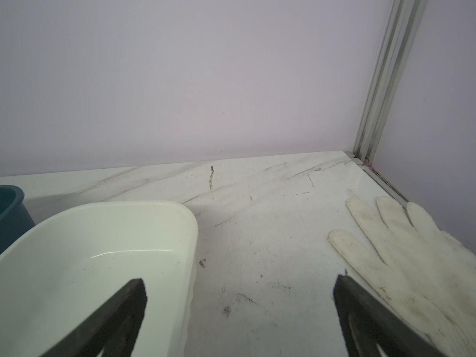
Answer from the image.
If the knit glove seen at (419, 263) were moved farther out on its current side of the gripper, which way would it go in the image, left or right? right
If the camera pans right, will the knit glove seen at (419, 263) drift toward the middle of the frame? yes
